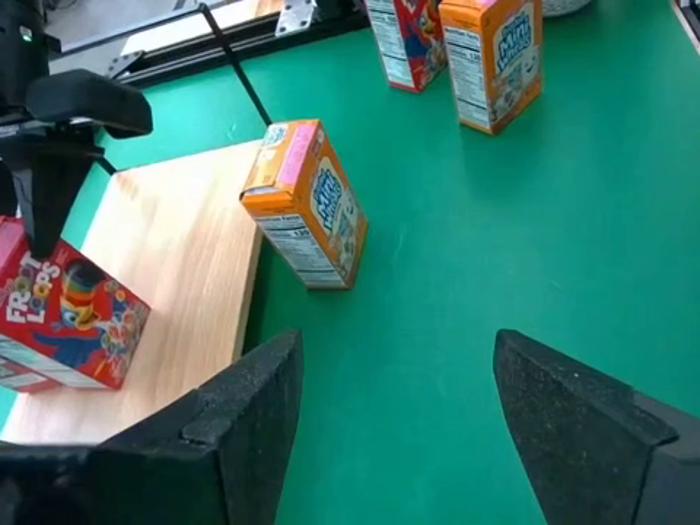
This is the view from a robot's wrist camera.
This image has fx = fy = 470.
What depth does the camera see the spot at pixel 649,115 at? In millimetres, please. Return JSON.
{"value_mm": 398}
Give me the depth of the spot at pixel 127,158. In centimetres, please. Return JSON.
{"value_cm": 61.3}
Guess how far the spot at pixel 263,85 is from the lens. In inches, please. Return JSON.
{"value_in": 23.8}
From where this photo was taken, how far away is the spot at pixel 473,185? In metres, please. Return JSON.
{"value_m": 0.415}
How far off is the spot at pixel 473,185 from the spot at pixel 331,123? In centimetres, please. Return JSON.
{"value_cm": 18.8}
